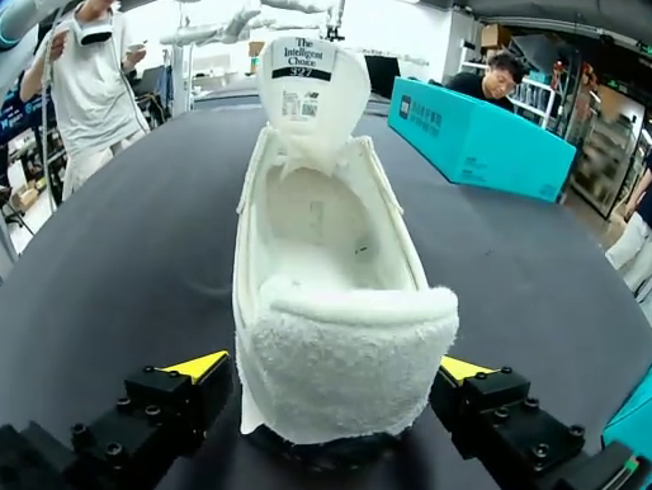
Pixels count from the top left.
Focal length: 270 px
[request] How much distance lies between the shoe at (329, 267) and point (534, 319), point to point?
[reply] 7.7 inches
[request] What's the straight distance from point (464, 262) over to point (496, 112)?
[reply] 10.1 inches
[request] Range to the shoe at (329, 267)?
[reply] 7.2 inches
[request] how far away is point (464, 262) from the camera in this shot
[reply] 9.3 inches
